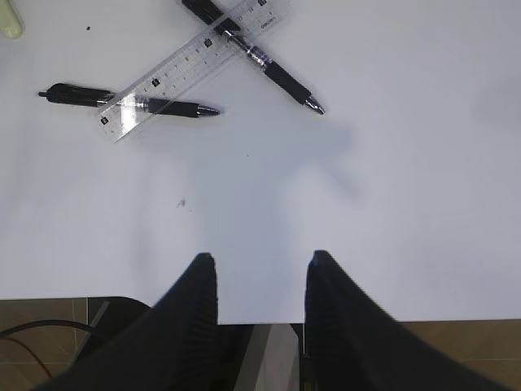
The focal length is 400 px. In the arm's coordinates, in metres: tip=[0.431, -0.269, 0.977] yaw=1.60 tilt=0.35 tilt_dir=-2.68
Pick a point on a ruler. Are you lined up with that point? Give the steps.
Ruler: at (208, 50)
Going straight down, the gripper lands at: (289, 186)
Offset right in the picture ≈ -0.062 m
Offset up in the picture ≈ 0.102 m
Picture right, in the arm's axes = (cos(yaw), sin(yaw)) = (cos(1.60), sin(1.60)) = (-0.029, 1.000)
Picture up, in the arm's axes = (-sin(yaw), cos(yaw)) = (-1.000, -0.029)
Move = offset right × picture right + offset up × picture up = -0.062 × (-0.029, 1.000) + 0.102 × (-1.000, -0.029) = (-0.100, -0.065) m
Goal = tip + move = (0.431, -0.269) + (-0.100, -0.065) = (0.331, -0.334) m
Distance to move = √((-0.100)² + (-0.065)²) = 0.119 m
Lined up (within 0.02 m)? 0.119 ≥ 0.02, so no
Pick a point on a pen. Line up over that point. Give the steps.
Pen: at (67, 94)
Going straight down, the gripper lands at: (289, 186)
Offset right in the picture ≈ -0.175 m
Offset up in the picture ≈ 0.071 m
Picture right, in the arm's axes = (cos(yaw), sin(yaw)) = (cos(1.60), sin(1.60)) = (-0.029, 1.000)
Picture up, in the arm's axes = (-sin(yaw), cos(yaw)) = (-1.000, -0.029)
Move = offset right × picture right + offset up × picture up = -0.175 × (-0.029, 1.000) + 0.071 × (-1.000, -0.029) = (-0.066, -0.177) m
Goal = tip + move = (0.431, -0.269) + (-0.066, -0.177) = (0.365, -0.446) m
Distance to move = √((-0.066)² + (-0.177)²) = 0.189 m
Already lined up (within 0.02 m)? 0.189 ≥ 0.02, so no
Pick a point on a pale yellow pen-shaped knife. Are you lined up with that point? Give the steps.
Pale yellow pen-shaped knife: at (10, 22)
Going straight down, the gripper lands at: (289, 186)
Offset right in the picture ≈ -0.227 m
Offset up in the picture ≈ 0.130 m
Picture right, in the arm's axes = (cos(yaw), sin(yaw)) = (cos(1.60), sin(1.60)) = (-0.029, 1.000)
Picture up, in the arm's axes = (-sin(yaw), cos(yaw)) = (-1.000, -0.029)
Move = offset right × picture right + offset up × picture up = -0.227 × (-0.029, 1.000) + 0.130 × (-1.000, -0.029) = (-0.123, -0.231) m
Goal = tip + move = (0.431, -0.269) + (-0.123, -0.231) = (0.308, -0.500) m
Distance to move = √((-0.123)² + (-0.231)²) = 0.262 m
Lined up (within 0.02 m)? 0.262 ≥ 0.02, so no
